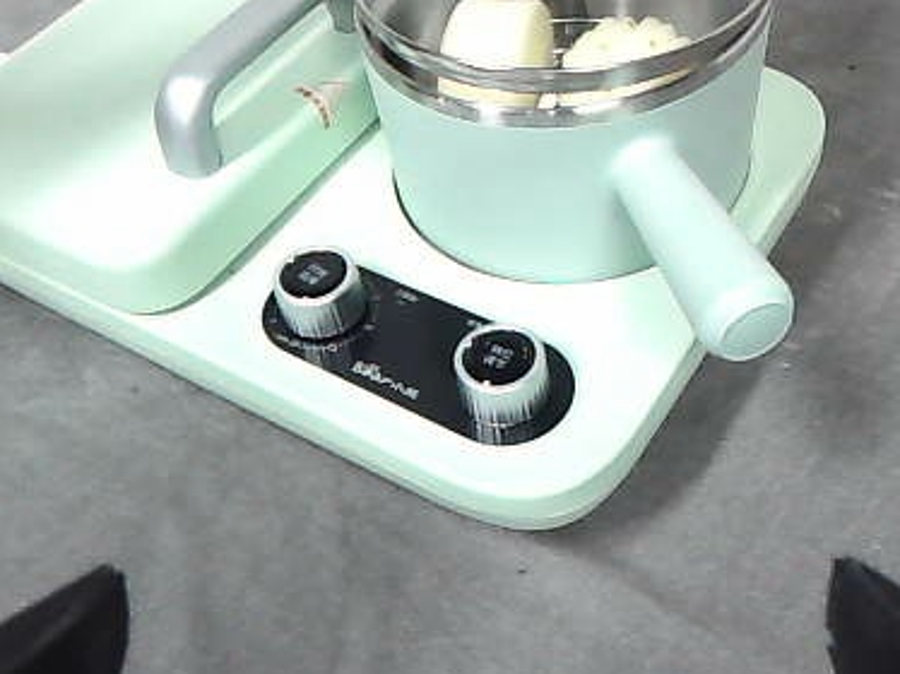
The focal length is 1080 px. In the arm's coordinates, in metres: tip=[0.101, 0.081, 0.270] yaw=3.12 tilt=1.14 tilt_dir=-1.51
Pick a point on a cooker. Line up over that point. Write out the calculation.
Cooker: pixel (650, 362)
Where the gripper would land: below the image
Error right in the image ≈ 0.032 m
Error up in the image ≈ 0.204 m
Image right, in the arm's axes = (cos(yaw), sin(yaw)) = (cos(3.12), sin(3.12)) = (-1.000, 0.022)
Image up, in the arm's axes = (-sin(yaw), cos(yaw)) = (-0.022, -1.000)
Move = error right × image right + error up × image up = 0.032 × (-1.000, 0.022) + 0.204 × (-0.022, -1.000) = (-0.036, -0.203) m
New position = tip + move = (0.101, 0.081) + (-0.036, -0.203) = (0.065, -0.122) m
Length of the move = √((-0.036)² + (-0.203)²) = 0.206 m
Lined up to begin with (within 0.02 m)? 0.206 ≥ 0.02, so no
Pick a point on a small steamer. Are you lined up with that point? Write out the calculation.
Small steamer: pixel (566, 186)
Where the gripper would land: below the image
Error right in the image ≈ 0.008 m
Error up in the image ≈ 0.240 m
Image right, in the arm's axes = (cos(yaw), sin(yaw)) = (cos(3.12), sin(3.12)) = (-1.000, 0.022)
Image up, in the arm's axes = (-sin(yaw), cos(yaw)) = (-0.022, -1.000)
Move = error right × image right + error up × image up = 0.008 × (-1.000, 0.022) + 0.240 × (-0.022, -1.000) = (-0.013, -0.240) m
New position = tip + move = (0.101, 0.081) + (-0.013, -0.240) = (0.088, -0.159) m
Length of the move = √((-0.013)² + (-0.240)²) = 0.240 m
Lined up (within 0.02 m)? 0.240 ≥ 0.02, so no
